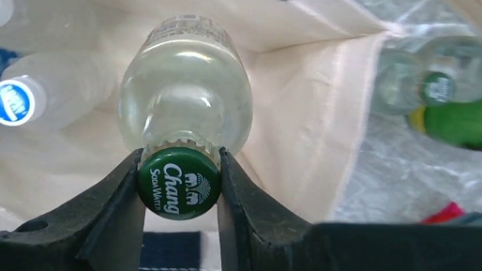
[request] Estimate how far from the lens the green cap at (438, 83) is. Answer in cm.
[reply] The camera is 28 cm from the green cap at (438, 83).
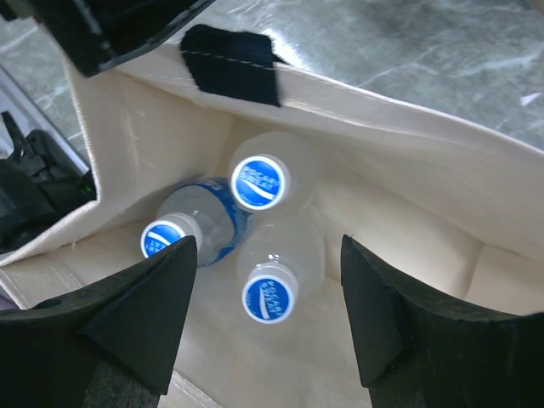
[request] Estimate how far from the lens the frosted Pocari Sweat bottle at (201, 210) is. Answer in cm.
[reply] The camera is 22 cm from the frosted Pocari Sweat bottle at (201, 210).
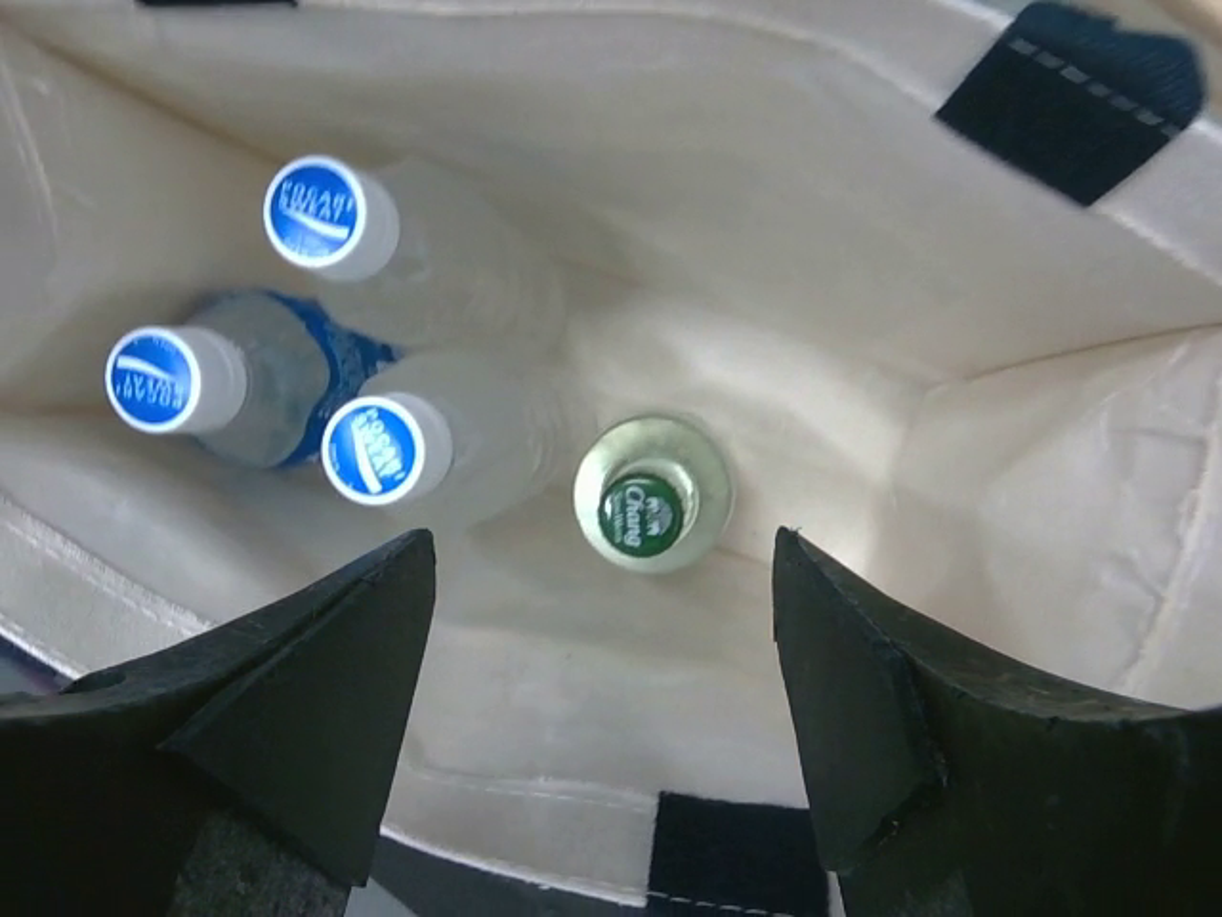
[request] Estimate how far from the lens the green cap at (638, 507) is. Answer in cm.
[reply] The camera is 24 cm from the green cap at (638, 507).
